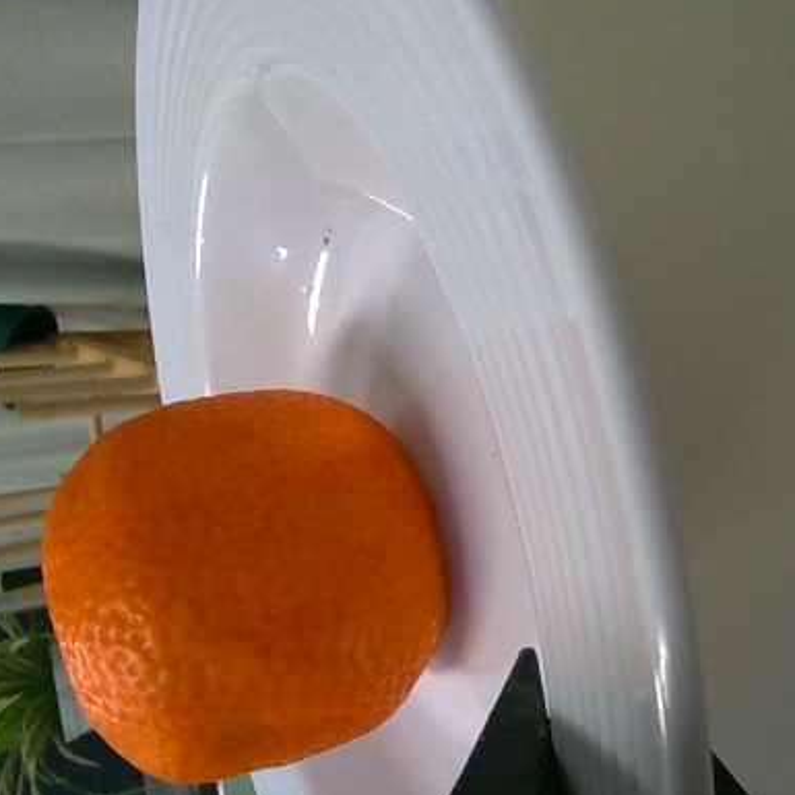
<question>will need to grip the orange at [244, 564], how wide is it
[millimeters] Leave out the unit.</question>
<answer>64</answer>
<question>Give the depth of the plate at [368, 238] relative to the camera. [millimeters] Leave out the unit.</question>
<answer>154</answer>
